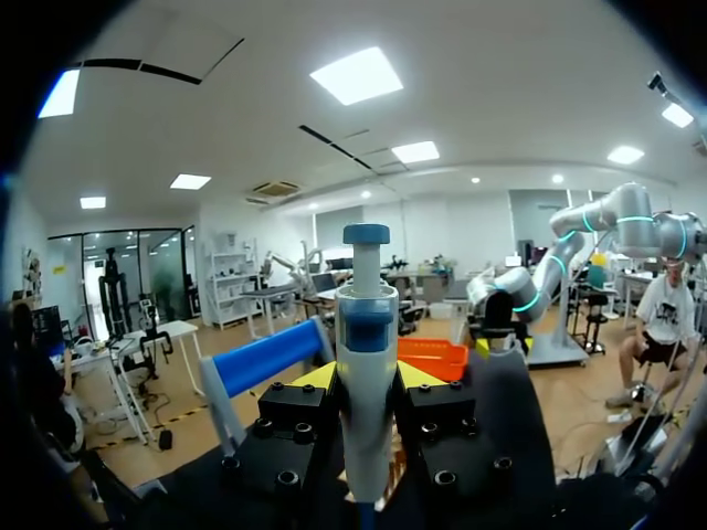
(1) Please report the distance between the lens and the spot at pixel column 508, row 382.
Solution: Approx. 0.56m.
(2) Which lies at a shorter distance from the camera: the spot at pixel column 189, row 229 or the spot at pixel column 292, row 102?
Solution: The spot at pixel column 292, row 102.
(3) Find the distance between the spot at pixel column 329, row 468 and the camera.
Solution: Approx. 0.34m.
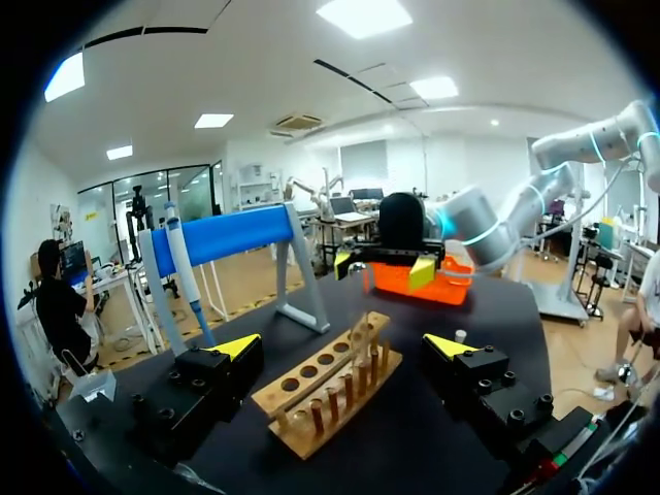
(4) Please report the distance between the lens and the spot at pixel column 177, row 287.
Solution: Approx. 2.60m.
(5) Which lies at a shorter distance from the camera: the spot at pixel column 355, row 94 or the spot at pixel column 174, row 316?
Solution: The spot at pixel column 174, row 316.
(6) Find the distance between the spot at pixel column 382, row 94 and the camera.
Solution: Approx. 2.62m.
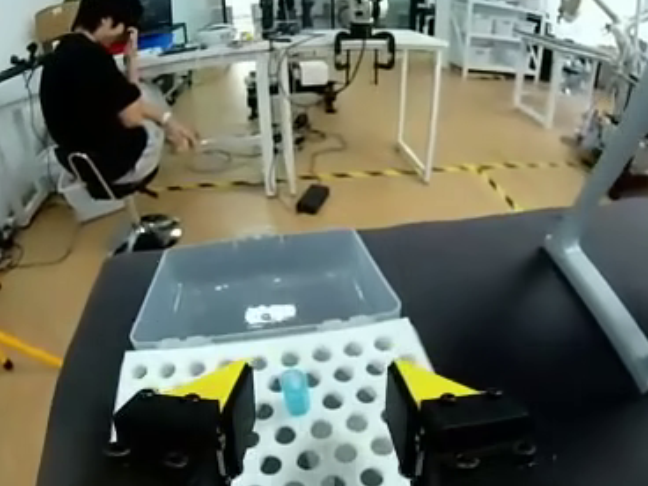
(7) Please report the distance between the lens and the spot at pixel column 532, row 136.
Solution: Approx. 2.46m.
(8) Which lies at a shorter distance from the camera: the spot at pixel column 434, row 441 or the spot at pixel column 303, row 78?
Solution: The spot at pixel column 434, row 441.
(9) Find the distance between the spot at pixel column 476, row 108 and the camera.
Solution: Approx. 2.91m.
